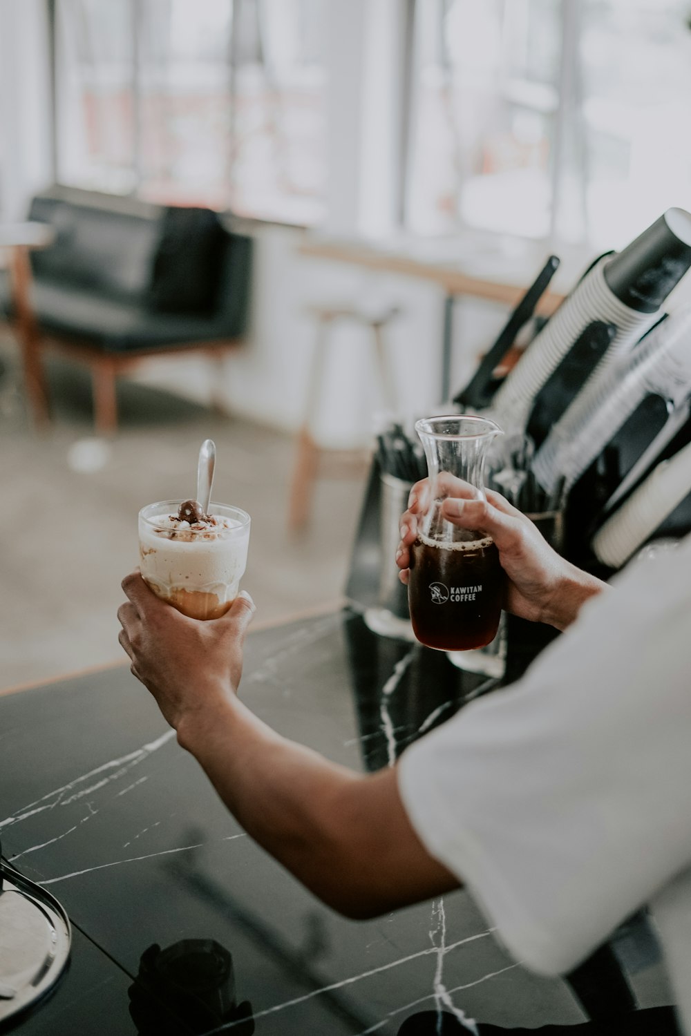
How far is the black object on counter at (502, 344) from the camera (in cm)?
148.2
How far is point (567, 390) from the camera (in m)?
1.378
